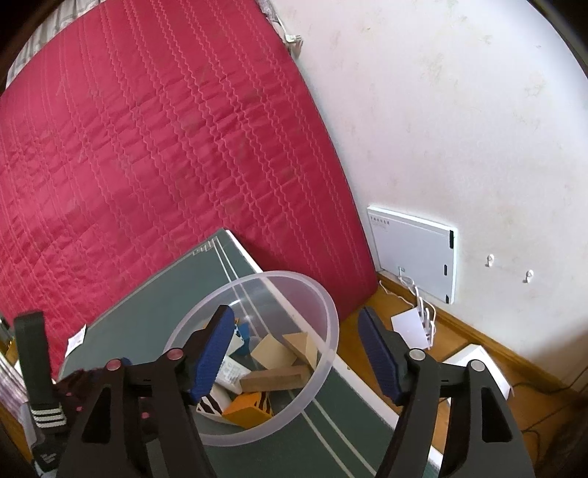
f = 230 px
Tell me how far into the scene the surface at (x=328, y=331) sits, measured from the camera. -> 0.190 meters.
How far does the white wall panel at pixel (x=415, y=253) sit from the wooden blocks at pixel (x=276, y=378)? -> 0.758 meters.
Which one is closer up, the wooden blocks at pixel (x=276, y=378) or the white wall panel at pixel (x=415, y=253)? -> The wooden blocks.
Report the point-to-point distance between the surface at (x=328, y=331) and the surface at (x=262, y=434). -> 0.106 meters.
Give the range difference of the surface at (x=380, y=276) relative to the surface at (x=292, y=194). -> 0.303 meters.
